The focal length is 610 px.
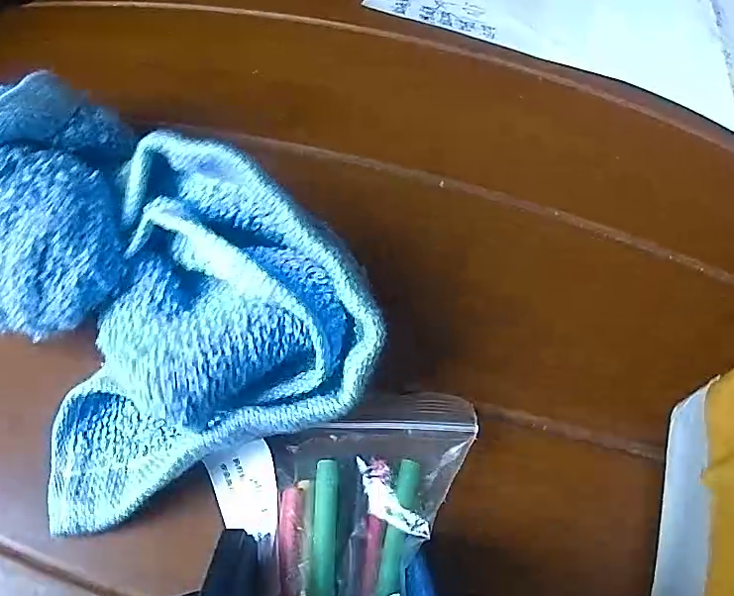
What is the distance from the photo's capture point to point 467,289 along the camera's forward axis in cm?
15.4

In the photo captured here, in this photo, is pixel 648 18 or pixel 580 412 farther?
pixel 648 18

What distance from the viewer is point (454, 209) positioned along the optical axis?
0.165 meters

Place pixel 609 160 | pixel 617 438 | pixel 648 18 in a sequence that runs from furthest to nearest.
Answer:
pixel 648 18, pixel 609 160, pixel 617 438

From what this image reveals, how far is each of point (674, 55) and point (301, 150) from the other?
0.159 metres

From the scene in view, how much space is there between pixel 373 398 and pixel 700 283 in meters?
0.107

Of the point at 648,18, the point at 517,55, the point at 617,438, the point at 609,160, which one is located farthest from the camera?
the point at 648,18

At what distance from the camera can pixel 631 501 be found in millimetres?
132

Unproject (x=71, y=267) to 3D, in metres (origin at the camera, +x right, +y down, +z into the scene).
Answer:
(-0.058, -0.007, 0.111)

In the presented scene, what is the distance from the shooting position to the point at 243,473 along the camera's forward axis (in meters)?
0.117

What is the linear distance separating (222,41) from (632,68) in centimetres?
14.8

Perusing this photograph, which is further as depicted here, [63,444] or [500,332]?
[500,332]

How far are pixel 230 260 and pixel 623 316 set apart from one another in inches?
4.10

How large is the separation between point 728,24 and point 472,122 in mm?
170

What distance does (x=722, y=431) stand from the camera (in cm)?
10.4

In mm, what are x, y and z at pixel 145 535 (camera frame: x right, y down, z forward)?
(-48, 51, 119)

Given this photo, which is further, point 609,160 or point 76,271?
point 609,160

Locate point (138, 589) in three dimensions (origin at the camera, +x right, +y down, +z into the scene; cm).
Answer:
(-4.9, 6.2, 11.3)

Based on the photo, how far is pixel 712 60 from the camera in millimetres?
214

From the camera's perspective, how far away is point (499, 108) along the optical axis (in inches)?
7.34

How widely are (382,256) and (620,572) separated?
0.320 feet

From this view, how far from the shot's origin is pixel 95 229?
0.114m

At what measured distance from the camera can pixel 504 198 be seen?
0.169 metres
